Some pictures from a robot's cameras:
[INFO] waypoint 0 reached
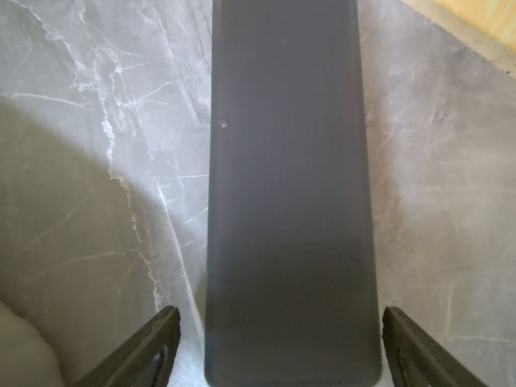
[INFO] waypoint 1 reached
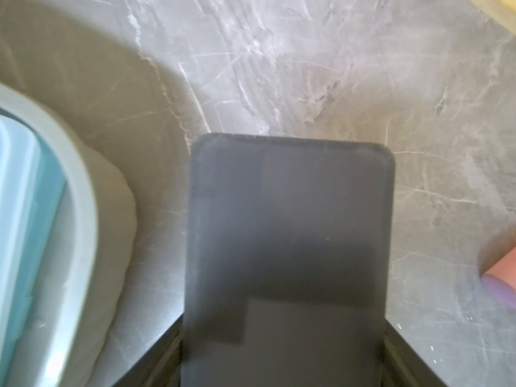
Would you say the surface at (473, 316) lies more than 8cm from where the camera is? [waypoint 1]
yes

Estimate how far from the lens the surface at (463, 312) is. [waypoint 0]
Its depth is about 9.9cm.

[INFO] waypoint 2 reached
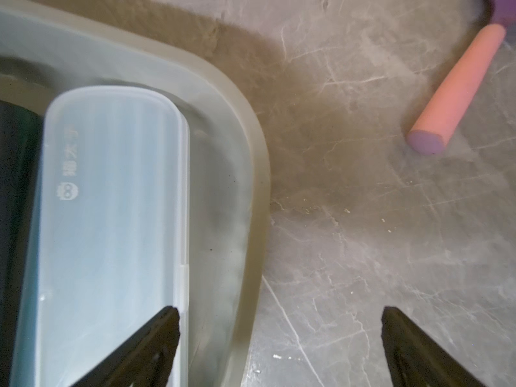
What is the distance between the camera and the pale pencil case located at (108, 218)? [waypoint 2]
Roughly 13.1cm from the viewpoint.

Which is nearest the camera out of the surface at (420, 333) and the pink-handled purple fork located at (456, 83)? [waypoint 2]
The surface at (420, 333).

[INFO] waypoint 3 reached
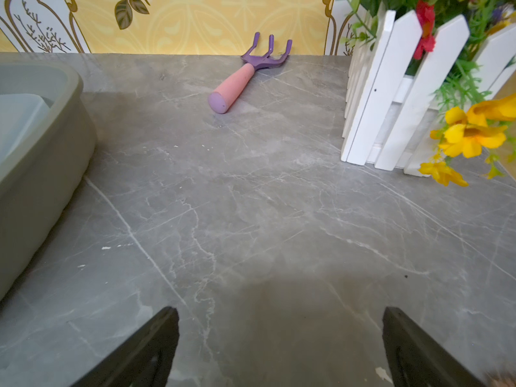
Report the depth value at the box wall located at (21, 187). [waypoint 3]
That's 15.7cm.

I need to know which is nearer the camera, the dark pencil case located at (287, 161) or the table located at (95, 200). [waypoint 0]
The dark pencil case is in front.

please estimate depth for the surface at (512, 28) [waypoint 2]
It's roughly 16.2cm from the lens.

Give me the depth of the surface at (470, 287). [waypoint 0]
Maybe 10.0cm.

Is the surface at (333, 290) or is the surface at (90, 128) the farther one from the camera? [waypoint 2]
I think the surface at (333, 290).

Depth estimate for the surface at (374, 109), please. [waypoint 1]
15.7cm or so.

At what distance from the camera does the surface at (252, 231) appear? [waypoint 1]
The depth is 7.2cm.

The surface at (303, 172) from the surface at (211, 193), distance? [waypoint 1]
About 3.1cm.

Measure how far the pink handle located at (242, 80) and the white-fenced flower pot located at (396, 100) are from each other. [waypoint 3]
The distance is about 20.8cm.

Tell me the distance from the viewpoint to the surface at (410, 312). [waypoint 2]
Close to 15.6cm.

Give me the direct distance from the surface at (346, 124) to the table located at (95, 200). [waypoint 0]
approx 14.1cm

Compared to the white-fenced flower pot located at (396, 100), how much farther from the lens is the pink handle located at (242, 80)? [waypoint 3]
Around 13.9cm, I think.

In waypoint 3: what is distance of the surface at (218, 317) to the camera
It's about 15.1cm away.

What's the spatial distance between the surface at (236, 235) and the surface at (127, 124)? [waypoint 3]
It's about 19.6cm.

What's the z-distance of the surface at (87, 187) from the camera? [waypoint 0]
About 13.1cm from the camera.

